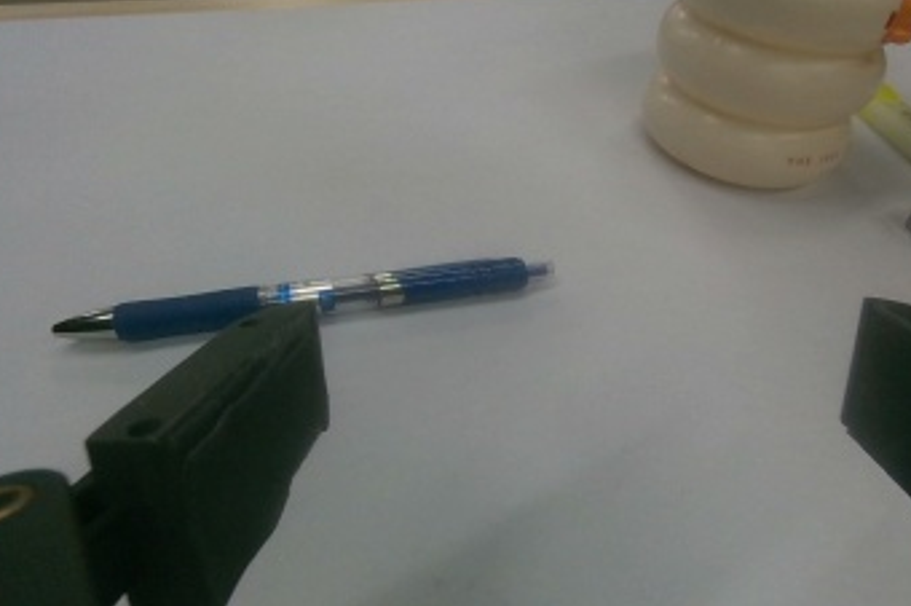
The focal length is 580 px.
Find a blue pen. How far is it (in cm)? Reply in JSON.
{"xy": [202, 312], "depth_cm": 17.4}
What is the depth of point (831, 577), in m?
0.145
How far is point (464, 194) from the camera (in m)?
0.247
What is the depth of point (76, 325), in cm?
16.5
